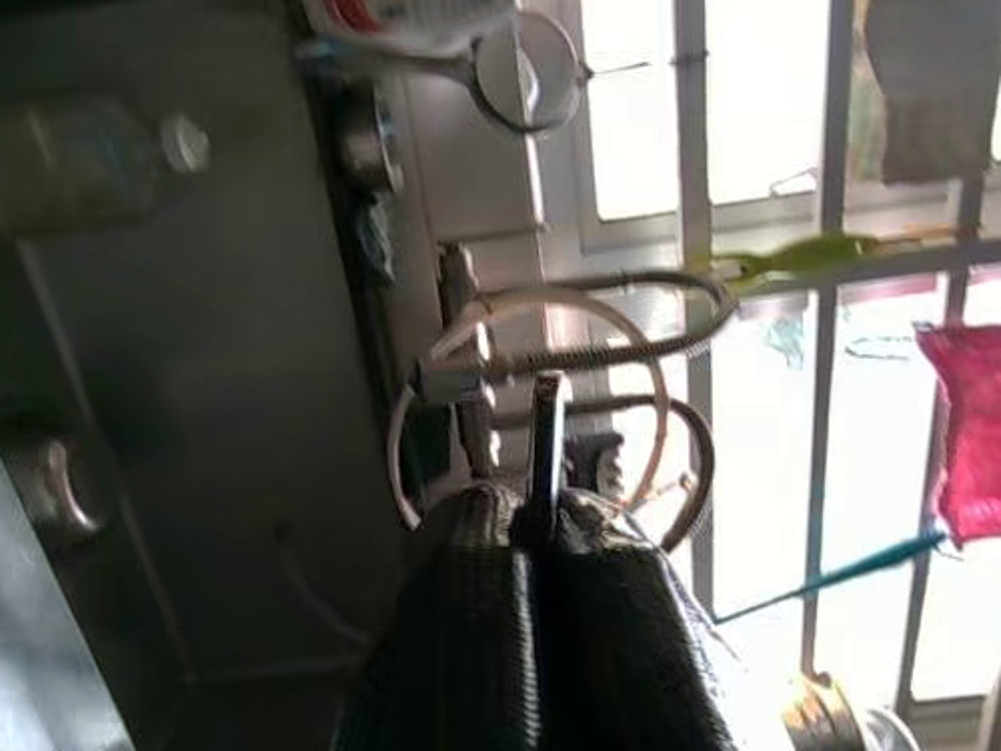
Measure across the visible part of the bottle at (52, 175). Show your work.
Physical size: about 7.5 cm
Edge pixels: (47, 100), (57, 232)
Apparent size = sqrt((57 - 47)^2 + (232 - 100)^2) = 132 px
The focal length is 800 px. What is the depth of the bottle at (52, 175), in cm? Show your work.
Distance = focal length * physical size / apparent size = 800 * 7.5 / 132 = 45.5 cm
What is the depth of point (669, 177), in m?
0.629
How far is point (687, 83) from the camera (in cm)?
58.7
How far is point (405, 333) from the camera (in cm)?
60.2
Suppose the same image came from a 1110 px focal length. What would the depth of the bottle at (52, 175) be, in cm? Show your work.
Distance = focal length * physical size / apparent size = 1110 * 7.5 / 132 = 63.1 cm
